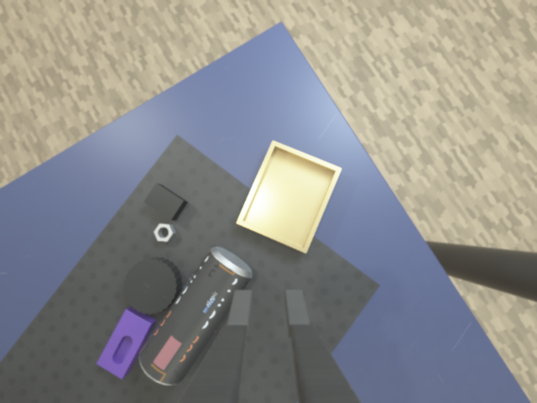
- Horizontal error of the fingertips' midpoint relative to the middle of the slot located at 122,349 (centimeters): 20 centimetres
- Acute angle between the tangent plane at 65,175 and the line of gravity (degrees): 90 degrees
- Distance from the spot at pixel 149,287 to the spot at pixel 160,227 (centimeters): 7 centimetres
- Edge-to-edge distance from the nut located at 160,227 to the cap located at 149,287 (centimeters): 2 centimetres
